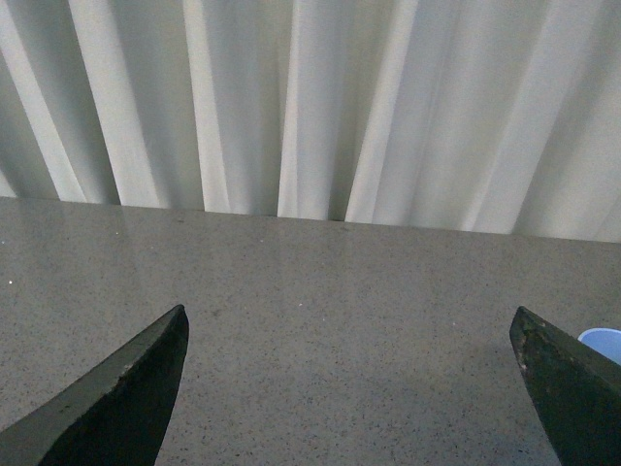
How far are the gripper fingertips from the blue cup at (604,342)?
Around 0.337 meters, I'd say.

